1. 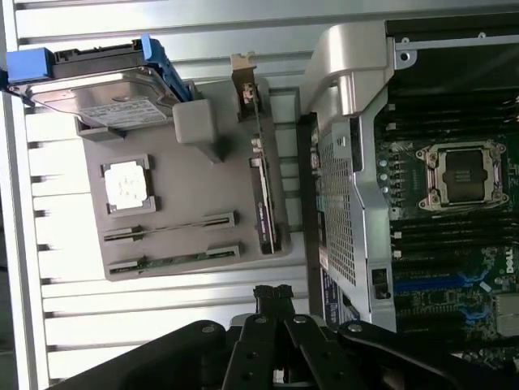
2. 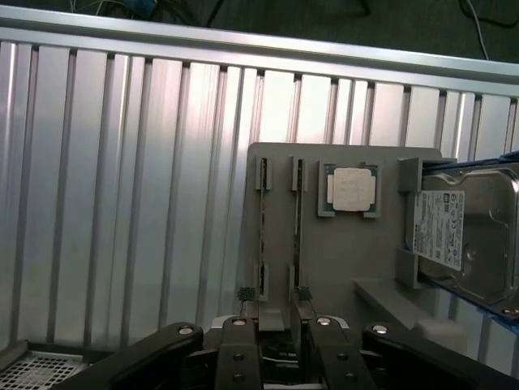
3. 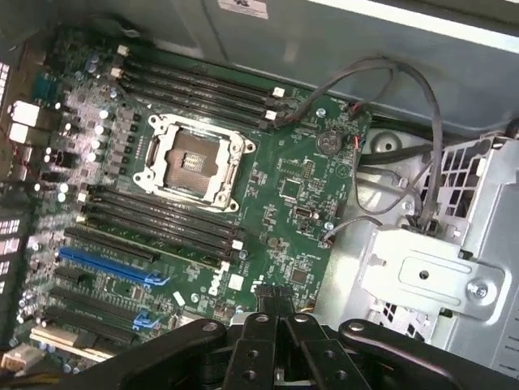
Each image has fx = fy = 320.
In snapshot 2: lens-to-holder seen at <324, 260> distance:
335 millimetres
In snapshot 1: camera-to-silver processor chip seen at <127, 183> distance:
346 millimetres
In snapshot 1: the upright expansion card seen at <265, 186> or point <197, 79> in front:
The upright expansion card seen at <265, 186>
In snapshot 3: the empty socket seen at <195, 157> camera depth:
295 millimetres
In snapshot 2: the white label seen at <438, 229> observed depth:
272 millimetres
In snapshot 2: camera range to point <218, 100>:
348 millimetres
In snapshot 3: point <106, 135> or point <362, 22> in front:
Point <362, 22>
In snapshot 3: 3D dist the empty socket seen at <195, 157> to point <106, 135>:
90 millimetres
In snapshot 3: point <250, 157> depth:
293 millimetres
